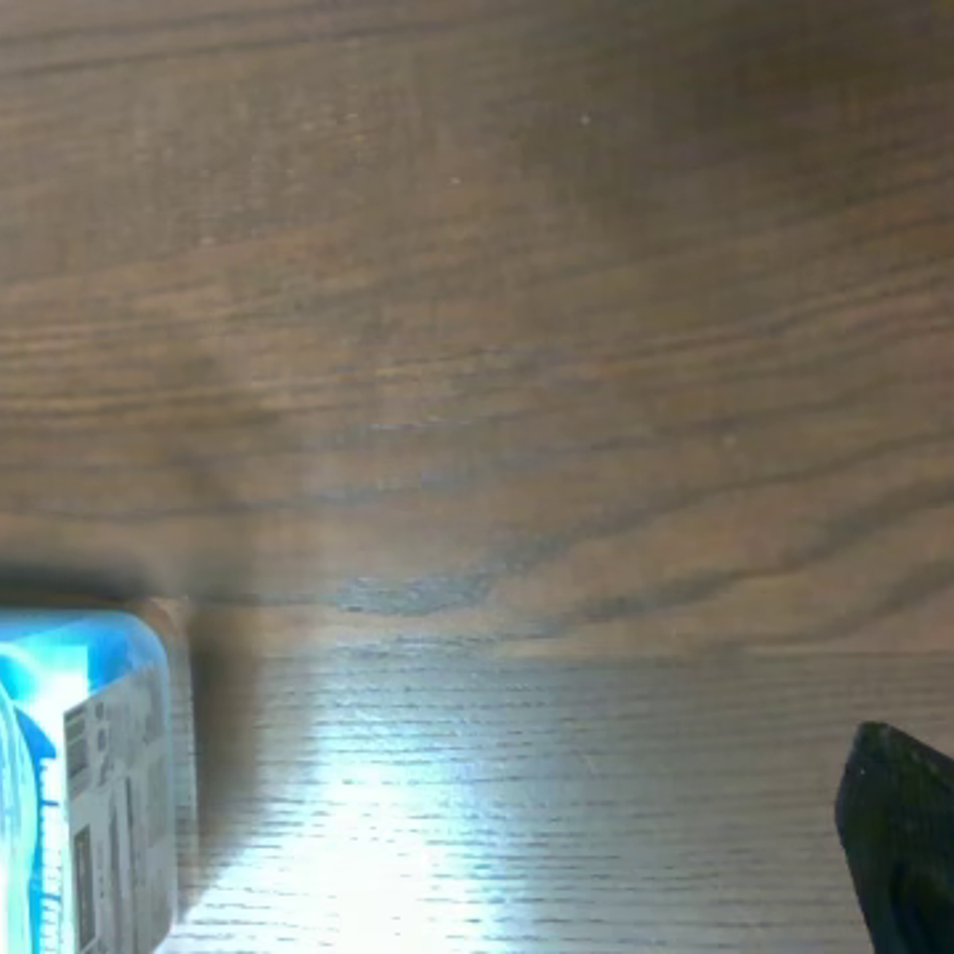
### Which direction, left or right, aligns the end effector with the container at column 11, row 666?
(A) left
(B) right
A

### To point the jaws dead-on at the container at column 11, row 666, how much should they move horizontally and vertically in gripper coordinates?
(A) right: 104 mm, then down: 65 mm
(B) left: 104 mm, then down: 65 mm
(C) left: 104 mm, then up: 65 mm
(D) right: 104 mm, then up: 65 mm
B

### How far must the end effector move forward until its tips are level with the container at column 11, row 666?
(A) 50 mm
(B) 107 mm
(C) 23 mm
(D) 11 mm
B

